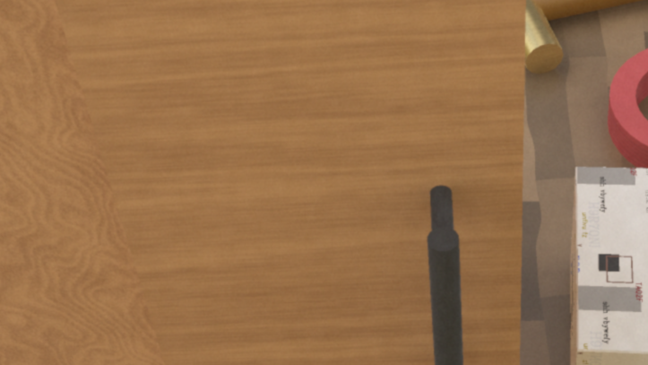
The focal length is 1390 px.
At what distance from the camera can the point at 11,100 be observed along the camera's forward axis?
1.607 feet

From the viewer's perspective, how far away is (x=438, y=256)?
464 millimetres

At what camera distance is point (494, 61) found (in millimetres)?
446

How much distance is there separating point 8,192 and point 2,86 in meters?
0.059

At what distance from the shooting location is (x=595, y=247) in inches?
28.83

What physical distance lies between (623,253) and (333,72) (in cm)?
32.6

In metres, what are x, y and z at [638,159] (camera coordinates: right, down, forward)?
(0.200, -0.015, 0.876)

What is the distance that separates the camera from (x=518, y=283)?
1.737 ft

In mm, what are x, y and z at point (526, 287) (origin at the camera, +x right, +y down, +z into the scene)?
(121, 63, 825)

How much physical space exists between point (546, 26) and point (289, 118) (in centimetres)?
51.2

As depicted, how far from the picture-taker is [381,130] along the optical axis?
0.470 m

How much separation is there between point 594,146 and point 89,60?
51.5cm

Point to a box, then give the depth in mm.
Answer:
[636,282], 714 mm

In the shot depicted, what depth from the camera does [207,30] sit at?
439mm

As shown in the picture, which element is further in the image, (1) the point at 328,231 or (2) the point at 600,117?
(2) the point at 600,117

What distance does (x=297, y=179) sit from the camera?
0.489m
